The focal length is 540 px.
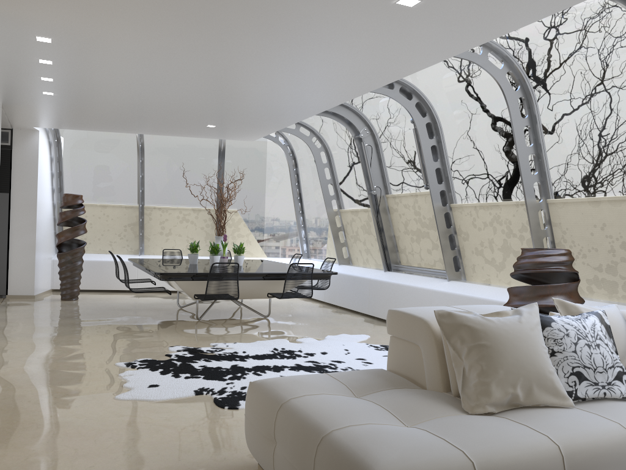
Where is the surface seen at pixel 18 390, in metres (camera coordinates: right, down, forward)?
(-2.30, 1.21, 4.24)

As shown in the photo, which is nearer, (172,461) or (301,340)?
(172,461)

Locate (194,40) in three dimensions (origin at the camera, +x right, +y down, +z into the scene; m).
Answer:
(-1.01, -1.65, 4.61)

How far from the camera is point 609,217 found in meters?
5.09

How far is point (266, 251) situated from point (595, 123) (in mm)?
7664

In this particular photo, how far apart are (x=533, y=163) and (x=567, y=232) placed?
0.81 metres

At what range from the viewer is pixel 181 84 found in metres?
6.04

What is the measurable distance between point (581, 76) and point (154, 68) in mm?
4100

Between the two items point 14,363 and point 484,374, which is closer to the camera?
point 484,374

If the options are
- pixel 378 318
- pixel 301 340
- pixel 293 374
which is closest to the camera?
pixel 293 374

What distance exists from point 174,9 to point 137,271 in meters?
7.50

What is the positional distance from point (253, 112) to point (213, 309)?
329 centimetres

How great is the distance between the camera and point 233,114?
7528mm

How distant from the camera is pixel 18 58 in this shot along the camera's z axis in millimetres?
5274

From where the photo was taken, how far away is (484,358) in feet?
8.76

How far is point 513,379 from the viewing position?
2617mm

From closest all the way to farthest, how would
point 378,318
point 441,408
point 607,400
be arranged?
point 441,408 < point 607,400 < point 378,318

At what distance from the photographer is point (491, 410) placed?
8.53 ft

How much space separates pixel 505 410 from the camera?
2.66m

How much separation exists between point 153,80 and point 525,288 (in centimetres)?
435

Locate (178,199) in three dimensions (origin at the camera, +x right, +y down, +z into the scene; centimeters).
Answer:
(-273, -71, 1099)

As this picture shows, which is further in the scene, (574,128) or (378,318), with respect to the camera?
(378,318)

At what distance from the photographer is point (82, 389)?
430cm
